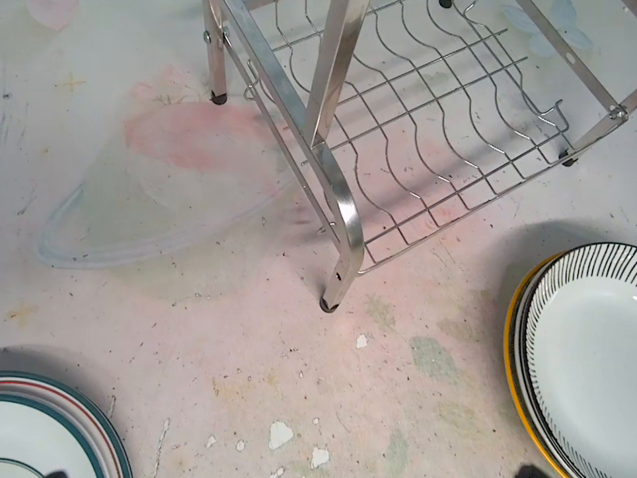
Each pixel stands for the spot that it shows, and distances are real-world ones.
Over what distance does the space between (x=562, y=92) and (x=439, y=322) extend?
310 mm

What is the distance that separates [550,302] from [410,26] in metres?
0.320

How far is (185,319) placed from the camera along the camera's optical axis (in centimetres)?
36.9

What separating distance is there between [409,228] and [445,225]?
0.120ft

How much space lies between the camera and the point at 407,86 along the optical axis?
1.603 ft

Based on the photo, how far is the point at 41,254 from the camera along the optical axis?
0.365 metres

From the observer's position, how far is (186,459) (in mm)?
338

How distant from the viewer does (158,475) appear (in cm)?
33.1

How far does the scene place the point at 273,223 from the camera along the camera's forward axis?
1.349 feet

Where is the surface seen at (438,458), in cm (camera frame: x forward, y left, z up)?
(37.2, -9.5, -16.5)

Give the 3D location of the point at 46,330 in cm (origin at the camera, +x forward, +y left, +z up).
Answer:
(34.7, 21.9, -6.8)

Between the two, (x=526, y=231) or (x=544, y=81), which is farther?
(x=544, y=81)

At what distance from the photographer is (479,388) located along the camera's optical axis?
39.6 centimetres

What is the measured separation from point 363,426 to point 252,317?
0.401 ft

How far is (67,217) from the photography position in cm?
37.9

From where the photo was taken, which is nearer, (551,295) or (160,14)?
(551,295)

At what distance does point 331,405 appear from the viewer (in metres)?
0.370

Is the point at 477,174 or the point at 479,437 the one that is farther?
the point at 477,174

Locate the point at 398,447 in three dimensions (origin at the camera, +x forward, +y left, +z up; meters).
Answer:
(0.369, -0.063, -0.156)

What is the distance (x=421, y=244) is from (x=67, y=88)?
0.373 meters

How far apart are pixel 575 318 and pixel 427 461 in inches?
6.93

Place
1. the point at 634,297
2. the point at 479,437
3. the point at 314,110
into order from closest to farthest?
1. the point at 314,110
2. the point at 479,437
3. the point at 634,297

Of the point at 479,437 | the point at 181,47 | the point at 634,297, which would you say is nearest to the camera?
the point at 479,437
